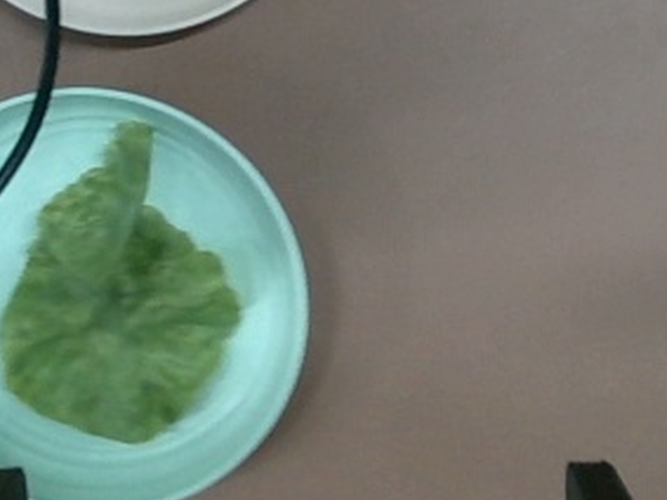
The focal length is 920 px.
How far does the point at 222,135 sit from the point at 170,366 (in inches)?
4.28

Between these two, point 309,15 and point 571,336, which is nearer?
point 309,15

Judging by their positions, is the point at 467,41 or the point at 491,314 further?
the point at 491,314

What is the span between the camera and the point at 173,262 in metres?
0.421

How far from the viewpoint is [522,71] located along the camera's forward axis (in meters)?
0.409

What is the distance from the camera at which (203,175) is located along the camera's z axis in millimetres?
415

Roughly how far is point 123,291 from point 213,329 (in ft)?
0.145

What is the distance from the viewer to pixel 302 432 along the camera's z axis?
0.450 metres

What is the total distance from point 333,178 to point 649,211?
0.484ft

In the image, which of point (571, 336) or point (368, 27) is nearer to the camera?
point (368, 27)

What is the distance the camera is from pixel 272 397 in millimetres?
420

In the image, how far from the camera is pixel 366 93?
41.4 cm

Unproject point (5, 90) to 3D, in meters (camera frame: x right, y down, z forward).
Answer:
(-0.151, -0.074, 0.420)

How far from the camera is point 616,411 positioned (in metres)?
0.442

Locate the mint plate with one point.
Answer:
(262, 234)

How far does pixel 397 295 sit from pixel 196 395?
0.103 m

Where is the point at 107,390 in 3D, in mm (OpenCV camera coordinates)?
(-103, 63, 431)

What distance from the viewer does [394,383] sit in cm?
44.3
